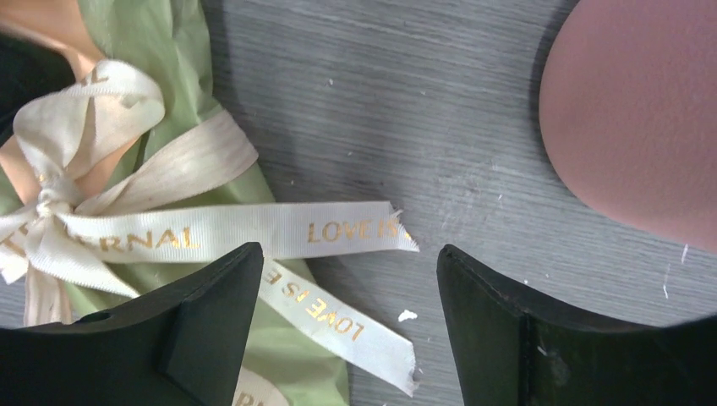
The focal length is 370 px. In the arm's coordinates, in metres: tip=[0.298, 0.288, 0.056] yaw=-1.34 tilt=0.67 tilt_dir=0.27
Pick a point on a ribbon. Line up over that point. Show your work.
Ribbon: at (70, 233)
Going straight down, the gripper lands at: (349, 232)
Gap right in the image ~ -0.102 m
Gap up in the image ~ 0.012 m
Image right, in the arm's axes = (cos(yaw), sin(yaw)) = (cos(-1.34), sin(-1.34)) = (0.229, -0.973)
Image up, in the arm's axes = (-sin(yaw), cos(yaw)) = (0.973, 0.229)
Move = gap right * image right + gap up * image up = -0.102 * (0.229, -0.973) + 0.012 * (0.973, 0.229) = (-0.012, 0.102) m
Target = tip + move = (0.298, 0.288) + (-0.012, 0.102) = (0.286, 0.390) m
Distance to move = sqrt((-0.012)**2 + 0.102**2) = 0.103 m
Lined up to begin with (within 0.02 m)? 0.103 >= 0.02, so no
